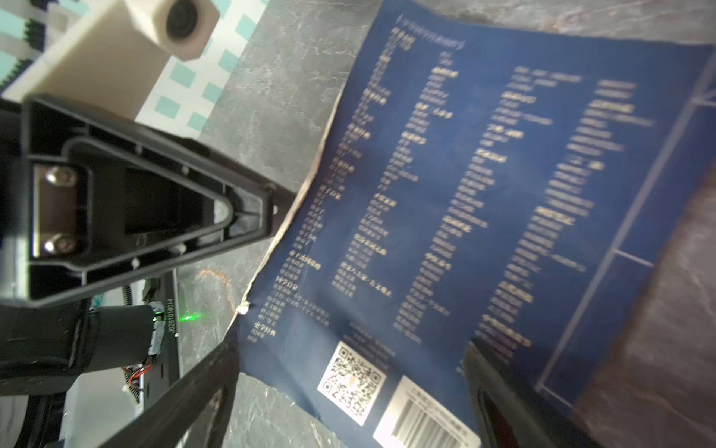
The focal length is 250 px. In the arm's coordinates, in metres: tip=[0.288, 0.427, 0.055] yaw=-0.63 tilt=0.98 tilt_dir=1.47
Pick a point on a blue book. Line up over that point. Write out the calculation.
Blue book: pixel (518, 153)
Spot straight below the gripper: (397, 350)
Error right in the picture ~ 0.065 m
Error up in the picture ~ 0.079 m
Picture right, in the arm's axes = (cos(yaw), sin(yaw)) = (cos(-0.63), sin(-0.63)) = (0.808, -0.589)
Picture up, in the arm's axes = (-sin(yaw), cos(yaw)) = (0.589, 0.808)
Move = error right * picture right + error up * picture up = 0.065 * (0.808, -0.589) + 0.079 * (0.589, 0.808) = (0.099, 0.026) m
New position = tip + move = (0.288, 0.427) + (0.099, 0.026) = (0.387, 0.453) m
Length of the move = sqrt(0.099**2 + 0.026**2) = 0.102 m
Already lined up (within 0.02 m)? 0.102 >= 0.02, so no
